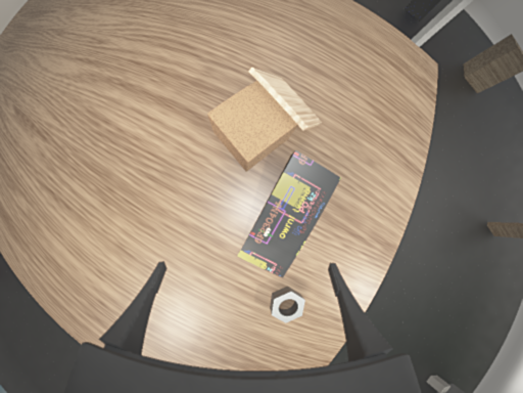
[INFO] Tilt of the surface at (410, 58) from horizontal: 0 deg
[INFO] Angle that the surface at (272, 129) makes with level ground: 0 deg
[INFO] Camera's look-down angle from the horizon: 84 deg
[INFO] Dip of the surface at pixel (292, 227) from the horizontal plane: 10 deg
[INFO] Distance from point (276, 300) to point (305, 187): 11.4 cm
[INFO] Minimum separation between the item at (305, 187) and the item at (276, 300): 1.1 cm
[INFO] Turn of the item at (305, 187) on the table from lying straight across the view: 62 deg
